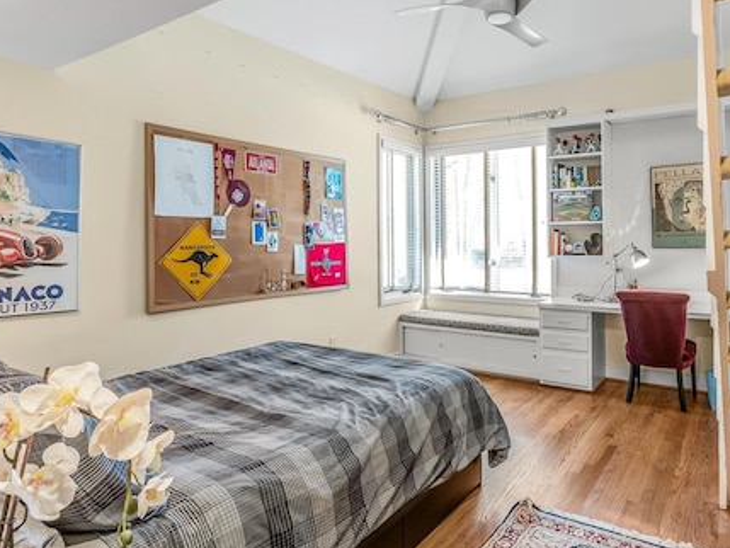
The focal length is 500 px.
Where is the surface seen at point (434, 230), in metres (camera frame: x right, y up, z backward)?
(0.81, 0.49, -5.48)

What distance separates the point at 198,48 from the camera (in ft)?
11.5

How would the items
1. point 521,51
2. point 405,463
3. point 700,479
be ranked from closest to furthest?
point 405,463 → point 700,479 → point 521,51

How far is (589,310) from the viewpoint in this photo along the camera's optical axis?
12.7 ft

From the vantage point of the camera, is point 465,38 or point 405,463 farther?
point 465,38

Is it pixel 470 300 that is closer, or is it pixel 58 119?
pixel 58 119

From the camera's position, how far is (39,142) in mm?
2877

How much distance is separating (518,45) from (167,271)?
347cm

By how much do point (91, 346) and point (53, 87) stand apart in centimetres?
143

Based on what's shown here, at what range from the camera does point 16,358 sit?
2.86 meters

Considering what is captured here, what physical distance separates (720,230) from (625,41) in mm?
3077

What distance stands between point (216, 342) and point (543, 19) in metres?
3.70

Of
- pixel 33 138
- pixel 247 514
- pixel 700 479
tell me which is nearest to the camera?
pixel 247 514

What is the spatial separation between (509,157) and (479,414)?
3.29 metres

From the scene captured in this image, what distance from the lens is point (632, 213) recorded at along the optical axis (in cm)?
419

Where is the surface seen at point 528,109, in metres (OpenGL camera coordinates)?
(1.63, 1.62, -4.69)

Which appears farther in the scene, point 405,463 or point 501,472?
point 501,472

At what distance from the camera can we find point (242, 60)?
374 cm

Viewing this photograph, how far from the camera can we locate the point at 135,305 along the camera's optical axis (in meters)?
3.29

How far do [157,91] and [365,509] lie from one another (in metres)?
2.83

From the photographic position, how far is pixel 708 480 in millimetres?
2362

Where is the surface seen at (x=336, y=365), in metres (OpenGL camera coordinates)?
(-0.14, -0.49, -2.74)

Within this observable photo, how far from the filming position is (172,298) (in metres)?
3.42
